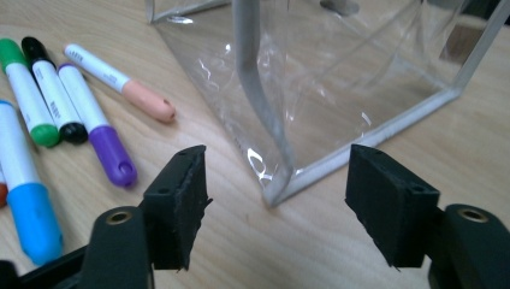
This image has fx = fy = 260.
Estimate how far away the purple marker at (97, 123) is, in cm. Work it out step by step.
Actual span ≈ 1.3 cm
Endpoints: (87, 129), (106, 120)
Span in the image = √((106 − 87)² + (129 − 120)²) = 21 px
Distance from the camera = focal length × actual span ÷ span in the image = 260 × 1.3 ÷ 21 = 16.1 cm
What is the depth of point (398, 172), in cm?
7.6
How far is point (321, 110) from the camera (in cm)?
21.1
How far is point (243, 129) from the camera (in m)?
0.20
